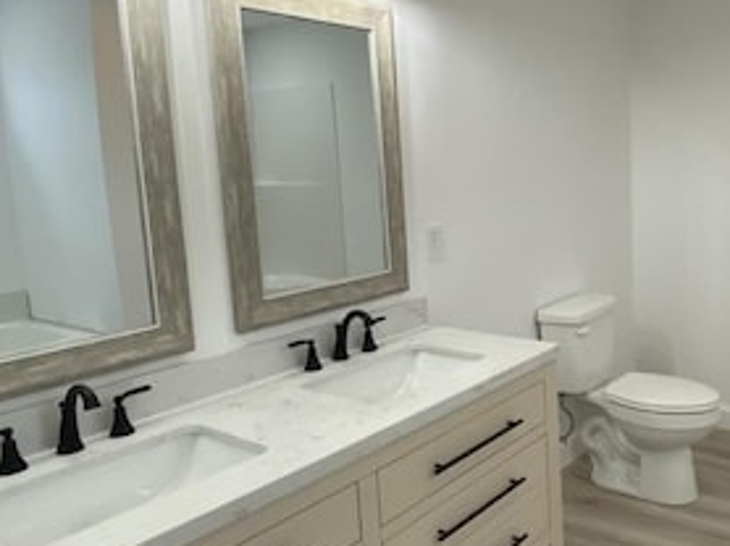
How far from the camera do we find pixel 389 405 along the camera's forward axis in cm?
166

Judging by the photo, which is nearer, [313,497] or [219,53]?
[313,497]

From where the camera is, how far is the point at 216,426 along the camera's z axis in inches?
66.0

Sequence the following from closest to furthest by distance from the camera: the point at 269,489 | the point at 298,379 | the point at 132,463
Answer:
the point at 269,489
the point at 132,463
the point at 298,379

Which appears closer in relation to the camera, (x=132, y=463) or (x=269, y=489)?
(x=269, y=489)

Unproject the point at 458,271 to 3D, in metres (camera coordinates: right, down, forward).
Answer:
(0.35, -0.01, 2.47)

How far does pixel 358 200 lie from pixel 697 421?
1519 mm

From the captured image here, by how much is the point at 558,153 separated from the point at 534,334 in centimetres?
77

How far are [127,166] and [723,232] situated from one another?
2.55m

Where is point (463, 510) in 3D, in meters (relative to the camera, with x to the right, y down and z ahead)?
(0.26, 0.59, 1.75)

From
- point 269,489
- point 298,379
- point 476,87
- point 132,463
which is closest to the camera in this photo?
point 269,489

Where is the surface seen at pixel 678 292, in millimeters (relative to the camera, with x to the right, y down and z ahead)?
(1569, 100, 3234)

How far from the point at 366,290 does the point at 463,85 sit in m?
0.82

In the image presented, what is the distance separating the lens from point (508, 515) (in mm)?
1890

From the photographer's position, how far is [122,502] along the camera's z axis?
165cm

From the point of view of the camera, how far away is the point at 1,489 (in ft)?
4.95

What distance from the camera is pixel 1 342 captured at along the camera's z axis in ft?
5.32

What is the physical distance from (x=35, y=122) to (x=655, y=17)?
2671 millimetres

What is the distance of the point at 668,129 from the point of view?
10.4 ft

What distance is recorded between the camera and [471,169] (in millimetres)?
2489

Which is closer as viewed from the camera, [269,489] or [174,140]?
[269,489]

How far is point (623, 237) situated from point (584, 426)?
0.96 m

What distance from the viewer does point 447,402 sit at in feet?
5.43
